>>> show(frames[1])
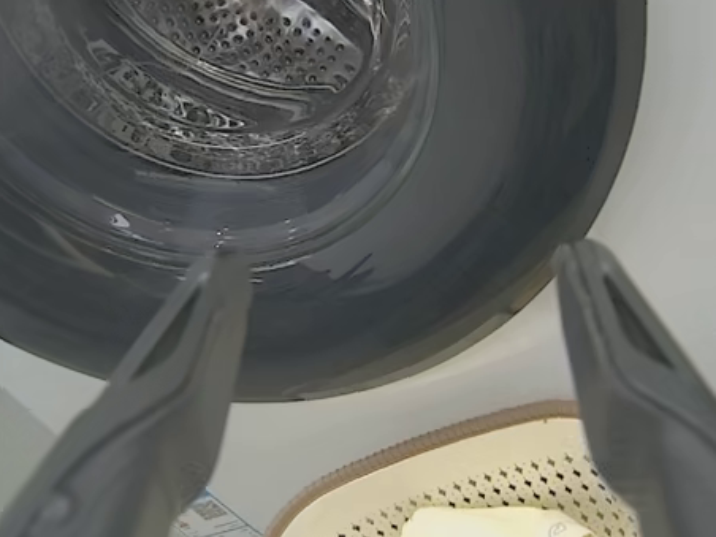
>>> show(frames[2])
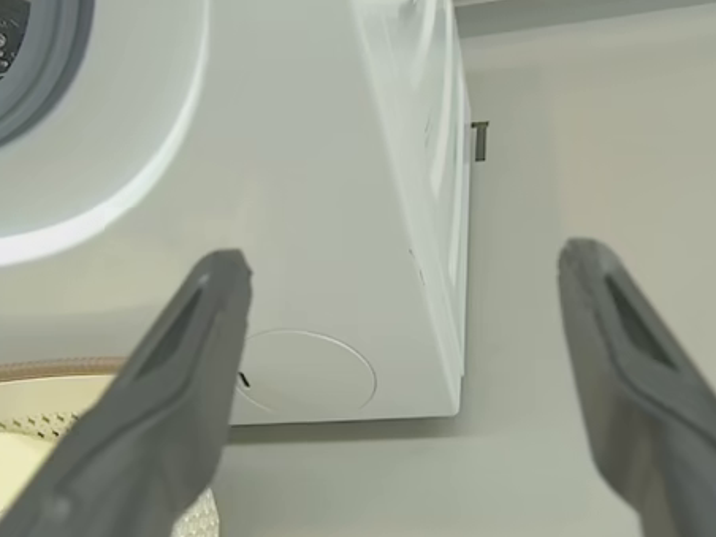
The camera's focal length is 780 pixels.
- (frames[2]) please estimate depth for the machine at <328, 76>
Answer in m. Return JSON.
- {"answer_m": 0.387}
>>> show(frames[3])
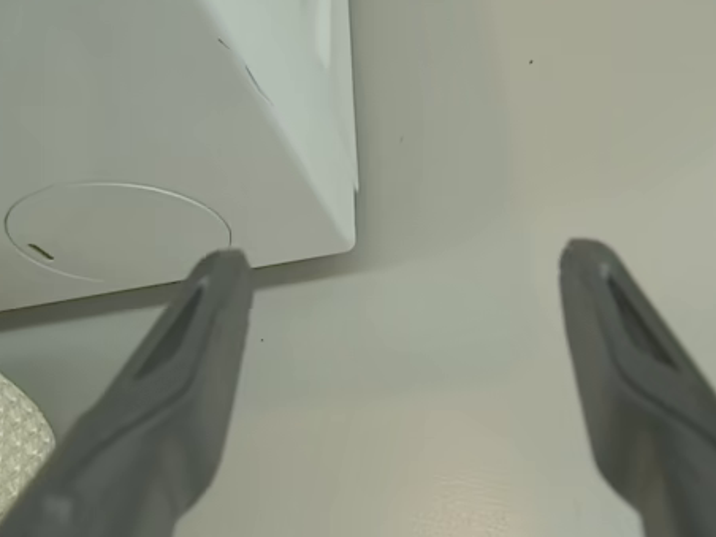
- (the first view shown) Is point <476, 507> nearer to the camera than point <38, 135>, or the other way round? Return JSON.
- {"answer": "point <38, 135>"}
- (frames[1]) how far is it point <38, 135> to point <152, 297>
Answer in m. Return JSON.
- {"answer_m": 0.117}
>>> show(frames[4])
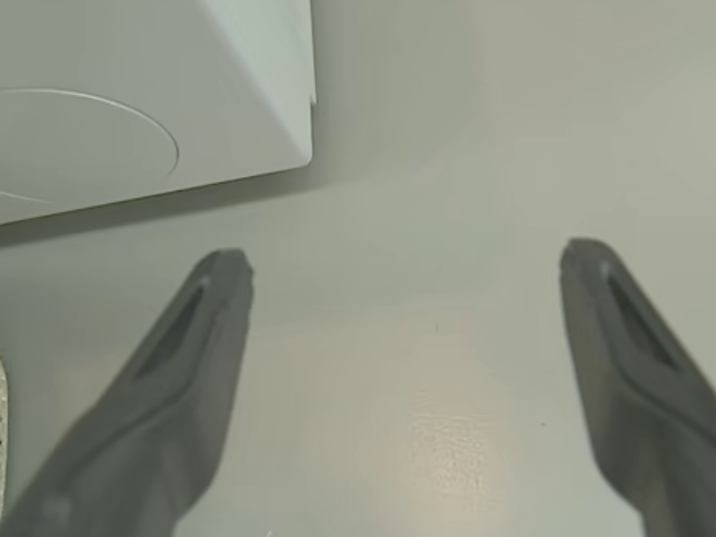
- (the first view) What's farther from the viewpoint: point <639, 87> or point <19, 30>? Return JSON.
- {"answer": "point <19, 30>"}
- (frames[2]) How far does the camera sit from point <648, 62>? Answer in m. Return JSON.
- {"answer_m": 0.900}
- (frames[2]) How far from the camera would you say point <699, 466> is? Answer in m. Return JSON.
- {"answer_m": 0.074}
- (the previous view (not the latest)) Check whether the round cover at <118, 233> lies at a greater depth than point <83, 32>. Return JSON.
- {"answer": true}
